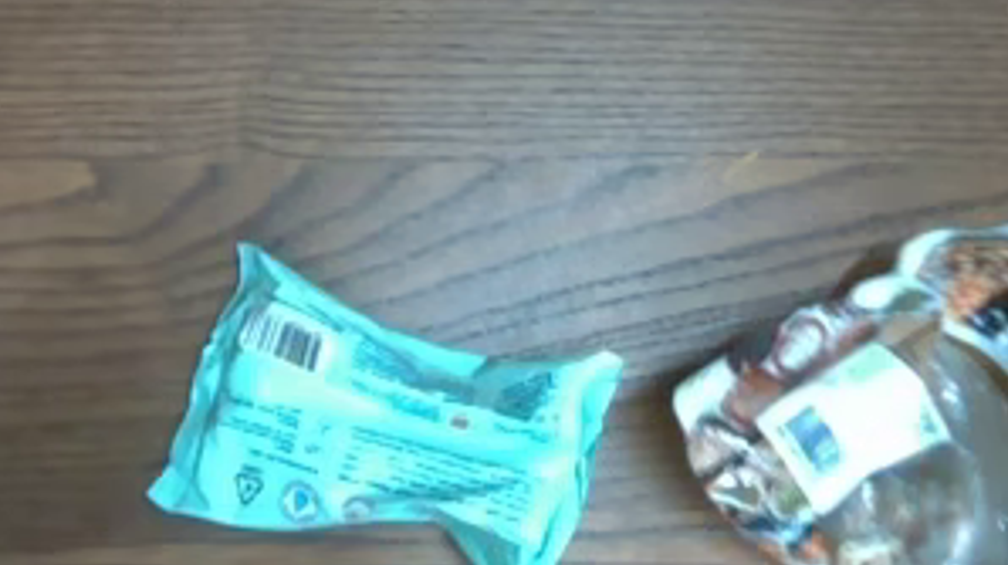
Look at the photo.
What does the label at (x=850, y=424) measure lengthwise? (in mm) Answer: 51
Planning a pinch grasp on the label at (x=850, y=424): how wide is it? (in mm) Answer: 34
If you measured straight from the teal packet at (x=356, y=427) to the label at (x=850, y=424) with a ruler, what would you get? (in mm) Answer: 152
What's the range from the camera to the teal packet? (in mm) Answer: 327
